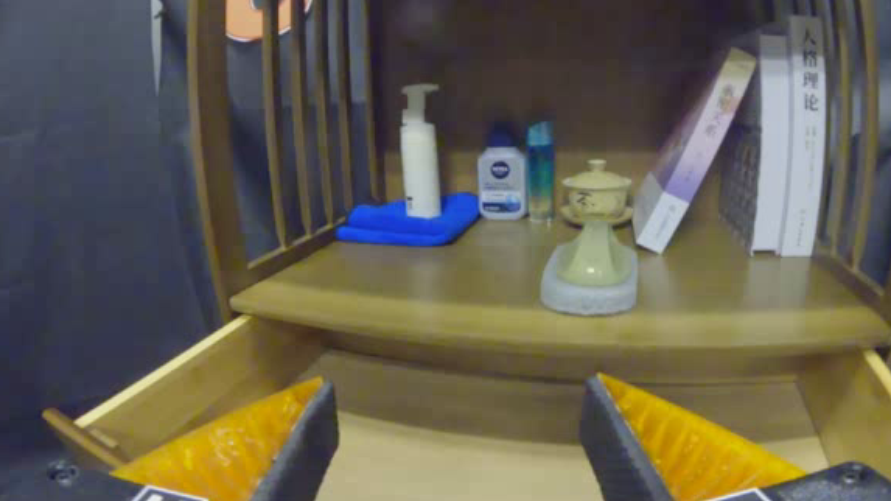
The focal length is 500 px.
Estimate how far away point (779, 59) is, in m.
0.399
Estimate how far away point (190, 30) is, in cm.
34.3
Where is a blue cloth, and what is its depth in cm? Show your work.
Pixel: (377, 224)
Edge pixels: (336, 233), (478, 215)
Apparent span = sqrt((478 - 336)**2 + (233 - 215)**2) = 143 px
True span ~ 16.9 cm
Distance from the camera = focal length * true span / apparent span = 500 * 16.9 / 143 = 59.1 cm
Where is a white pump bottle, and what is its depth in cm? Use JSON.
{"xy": [419, 134], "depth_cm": 59.4}
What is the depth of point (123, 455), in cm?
22.1
